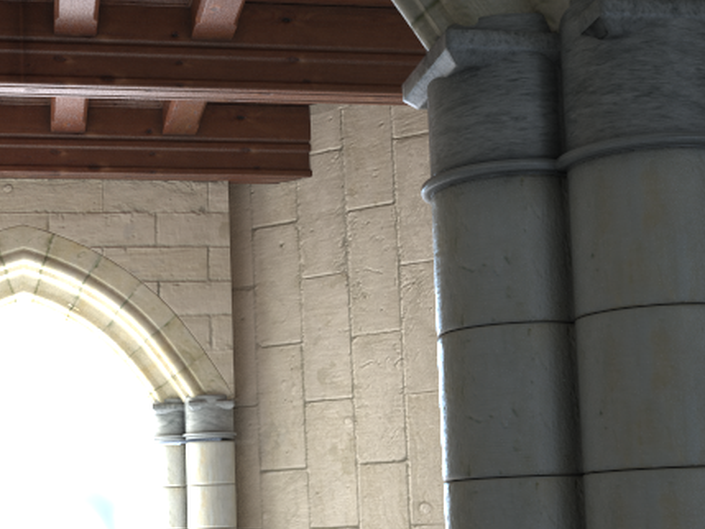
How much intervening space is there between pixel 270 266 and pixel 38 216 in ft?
4.19

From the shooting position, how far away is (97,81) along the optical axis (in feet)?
20.7

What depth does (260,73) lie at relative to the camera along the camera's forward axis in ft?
21.2

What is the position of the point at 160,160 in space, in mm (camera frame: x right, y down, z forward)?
(-1025, -551, 7824)

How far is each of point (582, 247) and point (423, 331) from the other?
5310mm

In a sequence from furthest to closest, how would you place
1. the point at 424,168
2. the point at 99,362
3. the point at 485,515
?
the point at 99,362, the point at 424,168, the point at 485,515

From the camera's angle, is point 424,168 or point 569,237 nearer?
point 569,237

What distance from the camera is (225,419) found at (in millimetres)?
7750

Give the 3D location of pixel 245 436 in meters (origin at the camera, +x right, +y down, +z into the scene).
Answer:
(-0.59, 0.95, 7.98)

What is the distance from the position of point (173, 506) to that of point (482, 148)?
580cm

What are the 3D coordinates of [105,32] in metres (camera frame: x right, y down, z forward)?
(-1.06, -0.99, 6.34)

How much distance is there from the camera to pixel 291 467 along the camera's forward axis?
25.6ft

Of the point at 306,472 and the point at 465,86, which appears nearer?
the point at 465,86

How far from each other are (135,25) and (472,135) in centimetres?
434

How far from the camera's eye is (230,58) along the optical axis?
21.2 ft

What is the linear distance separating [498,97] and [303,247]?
5.71 metres

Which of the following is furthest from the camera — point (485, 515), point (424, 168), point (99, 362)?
point (99, 362)

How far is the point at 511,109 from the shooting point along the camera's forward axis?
2.25 meters

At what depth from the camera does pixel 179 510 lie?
25.4ft

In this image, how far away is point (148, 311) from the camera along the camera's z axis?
7.78 meters

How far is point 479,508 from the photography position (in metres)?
2.18

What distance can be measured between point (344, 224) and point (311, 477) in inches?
53.7

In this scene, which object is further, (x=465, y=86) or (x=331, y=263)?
(x=331, y=263)
